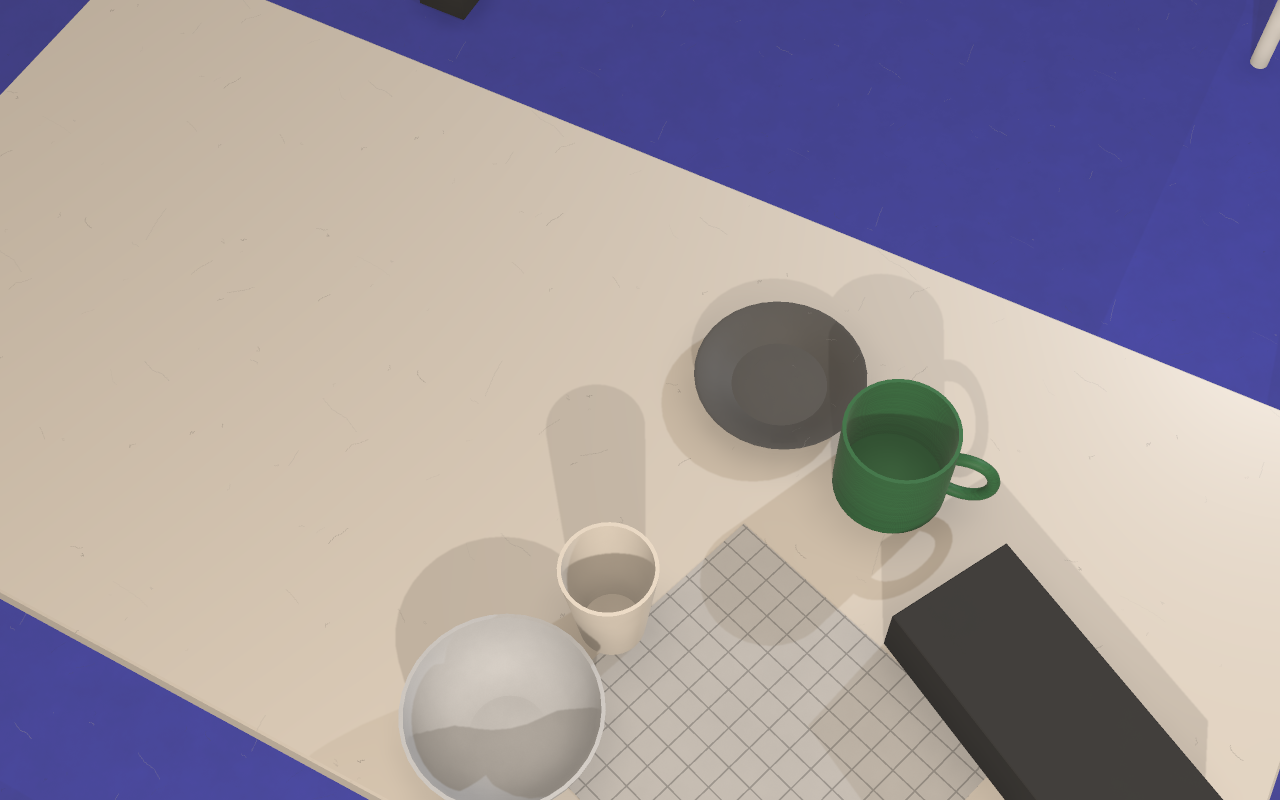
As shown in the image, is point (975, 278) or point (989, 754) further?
point (975, 278)

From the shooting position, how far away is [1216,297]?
2.341m

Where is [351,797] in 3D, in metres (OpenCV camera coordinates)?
(-0.362, 0.498, 1.981)

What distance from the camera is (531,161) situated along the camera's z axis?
4.752 ft

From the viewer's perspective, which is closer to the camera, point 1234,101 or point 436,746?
point 436,746

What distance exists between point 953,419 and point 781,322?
0.193 metres

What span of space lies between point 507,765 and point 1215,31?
1.989 m

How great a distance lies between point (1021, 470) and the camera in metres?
1.280

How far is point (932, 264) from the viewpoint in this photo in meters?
2.378

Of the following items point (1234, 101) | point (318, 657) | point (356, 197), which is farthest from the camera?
point (1234, 101)

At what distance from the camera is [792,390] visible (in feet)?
4.320

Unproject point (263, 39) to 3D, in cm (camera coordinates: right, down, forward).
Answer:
(-36.4, -34.9, 152.9)

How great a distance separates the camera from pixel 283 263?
1395 millimetres

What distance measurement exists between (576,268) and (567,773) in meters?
0.459

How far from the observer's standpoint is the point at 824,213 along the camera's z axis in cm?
242.9

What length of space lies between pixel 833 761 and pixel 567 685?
8.01 inches

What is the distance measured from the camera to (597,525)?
1.147m

